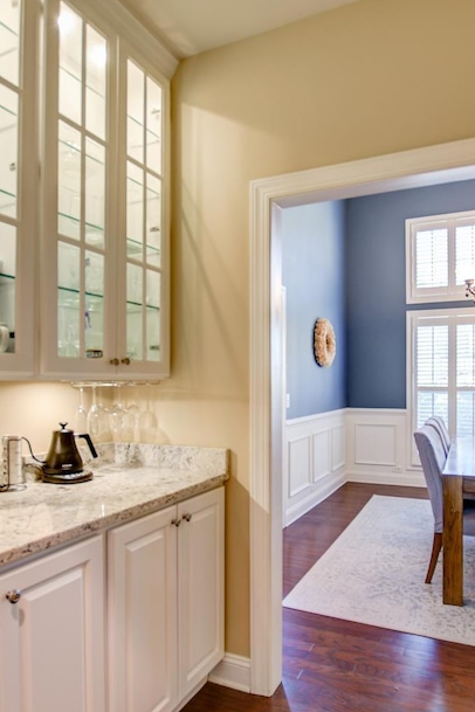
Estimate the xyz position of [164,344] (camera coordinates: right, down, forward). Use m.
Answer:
(-0.35, -0.05, 2.47)

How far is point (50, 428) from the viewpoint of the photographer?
234cm

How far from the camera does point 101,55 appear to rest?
2.14 metres

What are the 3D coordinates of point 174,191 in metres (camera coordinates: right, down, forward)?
(-0.30, -0.80, 2.57)

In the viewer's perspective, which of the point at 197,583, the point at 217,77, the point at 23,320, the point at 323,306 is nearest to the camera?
the point at 23,320

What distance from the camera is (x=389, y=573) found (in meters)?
3.59

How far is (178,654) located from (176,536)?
468 millimetres

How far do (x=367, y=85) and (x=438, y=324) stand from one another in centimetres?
499

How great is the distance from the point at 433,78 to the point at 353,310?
530cm

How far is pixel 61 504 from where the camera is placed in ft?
5.70

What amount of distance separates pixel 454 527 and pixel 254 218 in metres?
2.13

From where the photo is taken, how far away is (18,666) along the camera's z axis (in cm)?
130

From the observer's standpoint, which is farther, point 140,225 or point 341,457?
point 341,457

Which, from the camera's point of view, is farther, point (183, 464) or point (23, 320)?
point (183, 464)

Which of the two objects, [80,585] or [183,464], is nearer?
[80,585]

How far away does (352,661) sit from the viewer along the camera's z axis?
2.50 metres

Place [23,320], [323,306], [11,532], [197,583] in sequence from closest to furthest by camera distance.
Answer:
[11,532] < [23,320] < [197,583] < [323,306]

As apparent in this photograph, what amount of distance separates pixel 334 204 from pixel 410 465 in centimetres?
348

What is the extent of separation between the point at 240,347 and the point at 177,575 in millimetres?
1001

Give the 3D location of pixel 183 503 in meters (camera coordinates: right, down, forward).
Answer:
(-0.21, 0.58, 2.03)

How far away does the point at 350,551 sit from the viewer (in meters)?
4.04

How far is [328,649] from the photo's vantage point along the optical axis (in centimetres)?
260

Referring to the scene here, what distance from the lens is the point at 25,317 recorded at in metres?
1.75
